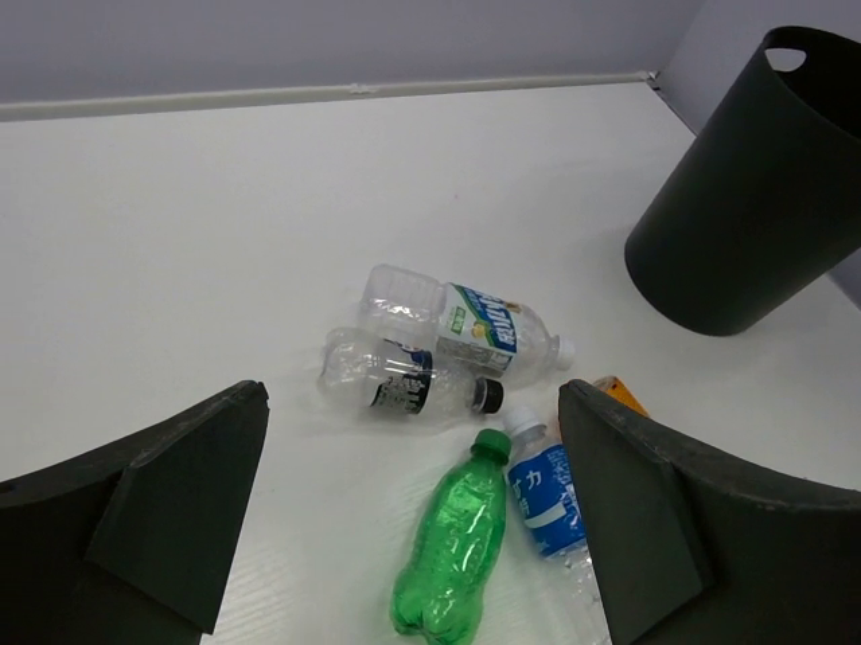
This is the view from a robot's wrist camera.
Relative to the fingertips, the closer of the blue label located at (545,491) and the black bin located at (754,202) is the blue label.
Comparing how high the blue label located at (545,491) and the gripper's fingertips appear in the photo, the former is lower.
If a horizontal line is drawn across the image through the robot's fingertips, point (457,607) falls below it.
